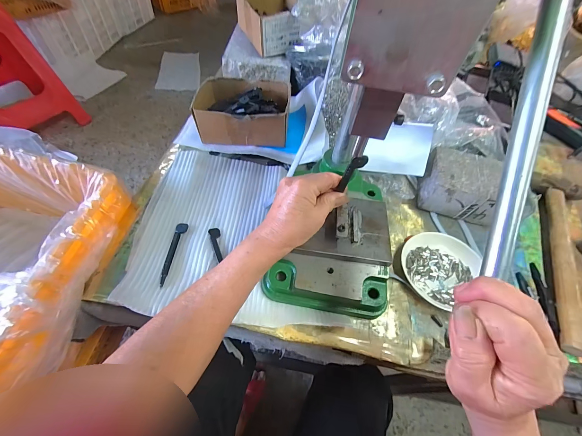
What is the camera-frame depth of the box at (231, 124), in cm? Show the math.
Edges: (191, 111), (289, 111)
True size across the line of sight ≈ 18.7 cm
Size in pixels = 289 − 191 = 98 px
Focal length ≈ 270 px
Distance from the camera = focal length × true size ÷ size in pixels = 270 × 18.7 ÷ 98 = 51.5 cm
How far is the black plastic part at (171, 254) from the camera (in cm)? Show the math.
Edges: (186, 223), (159, 285)
True size across the line of sight ≈ 9.5 cm
Size in pixels = √((186 − 159)² + (285 − 223)²) = 68 px
Distance from the camera = focal length × true size ÷ size in pixels = 270 × 9.5 ÷ 68 = 37.7 cm
